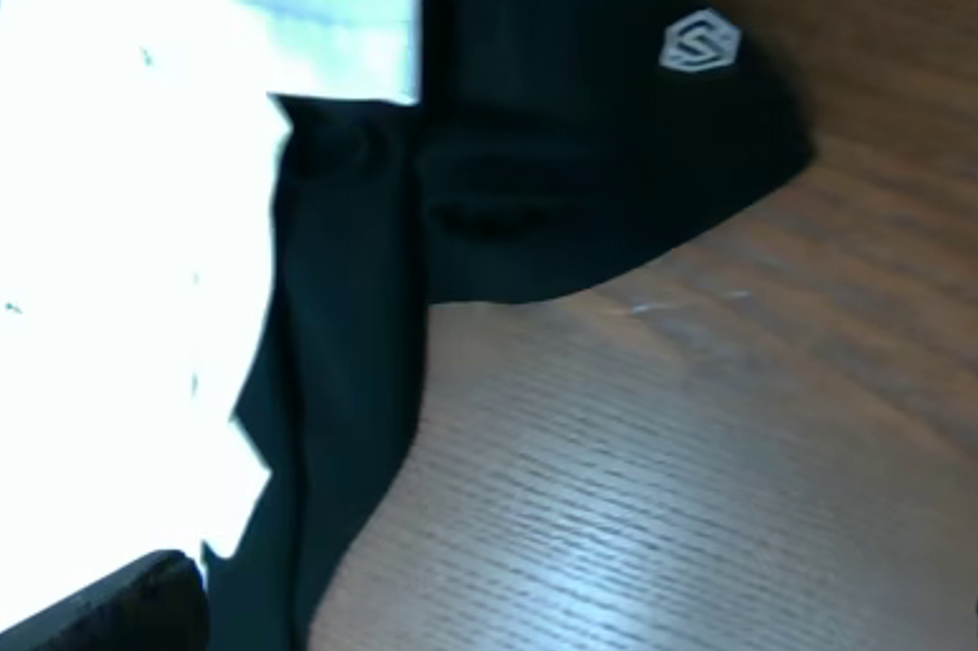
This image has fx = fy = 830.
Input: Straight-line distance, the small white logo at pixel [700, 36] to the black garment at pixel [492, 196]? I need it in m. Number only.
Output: 0.067
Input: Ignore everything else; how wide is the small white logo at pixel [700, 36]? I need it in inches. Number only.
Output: 0.7
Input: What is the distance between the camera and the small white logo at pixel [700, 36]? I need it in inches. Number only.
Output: 8.2
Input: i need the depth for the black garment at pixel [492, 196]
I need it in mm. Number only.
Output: 214
